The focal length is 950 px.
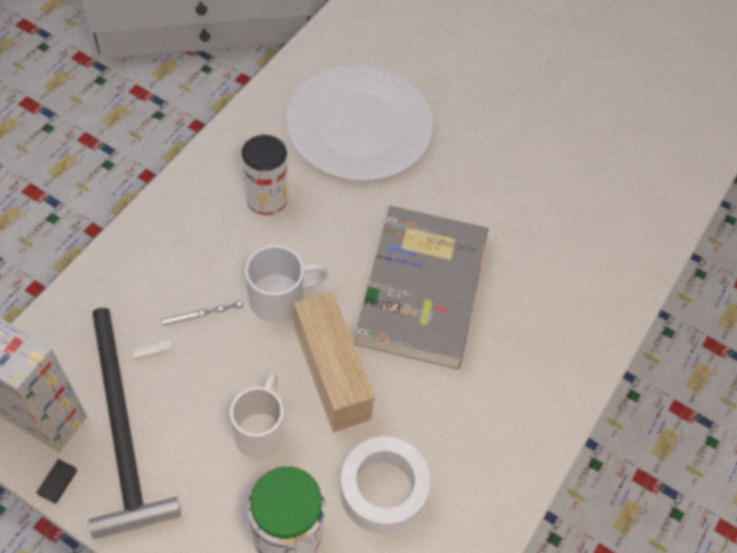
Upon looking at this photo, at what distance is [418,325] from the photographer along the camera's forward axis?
1.340 m

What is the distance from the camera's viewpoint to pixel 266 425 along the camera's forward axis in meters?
1.284

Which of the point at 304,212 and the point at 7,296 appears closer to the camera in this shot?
the point at 304,212

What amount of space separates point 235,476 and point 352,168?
521 millimetres

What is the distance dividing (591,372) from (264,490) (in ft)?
1.730

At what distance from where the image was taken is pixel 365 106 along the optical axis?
157.1 centimetres

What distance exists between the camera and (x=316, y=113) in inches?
61.25

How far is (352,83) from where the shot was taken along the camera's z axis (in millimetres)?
1588

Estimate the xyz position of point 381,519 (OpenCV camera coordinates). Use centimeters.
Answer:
(1.6, 30.4, 118.5)

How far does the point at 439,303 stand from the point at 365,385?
0.630 feet

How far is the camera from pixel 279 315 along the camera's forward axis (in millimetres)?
1351

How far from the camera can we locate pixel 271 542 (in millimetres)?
1084

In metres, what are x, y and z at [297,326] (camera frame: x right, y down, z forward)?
(-0.099, 0.070, 1.326)

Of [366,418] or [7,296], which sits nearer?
[366,418]

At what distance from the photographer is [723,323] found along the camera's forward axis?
2106mm

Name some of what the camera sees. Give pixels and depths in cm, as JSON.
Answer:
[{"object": "box", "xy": [10, 373], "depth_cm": 107.6}, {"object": "block", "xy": [57, 482], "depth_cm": 121.7}, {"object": "book", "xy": [422, 288], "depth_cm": 137.0}]

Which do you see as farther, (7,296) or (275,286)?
(7,296)

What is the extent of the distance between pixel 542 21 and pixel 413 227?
0.535 meters
